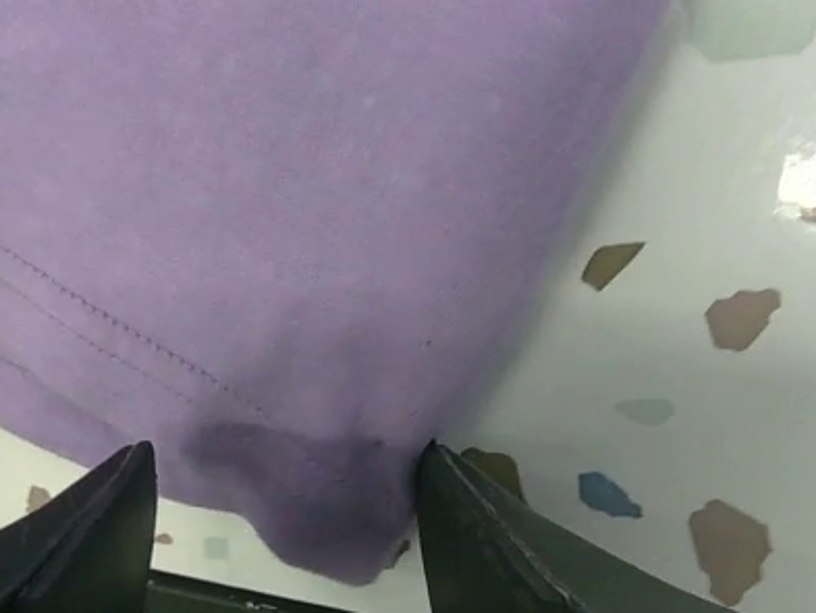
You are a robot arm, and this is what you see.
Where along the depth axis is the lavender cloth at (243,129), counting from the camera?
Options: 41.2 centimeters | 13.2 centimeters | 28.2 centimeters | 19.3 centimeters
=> 13.2 centimeters
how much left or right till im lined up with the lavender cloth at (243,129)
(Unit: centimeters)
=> left: 0.7 centimeters
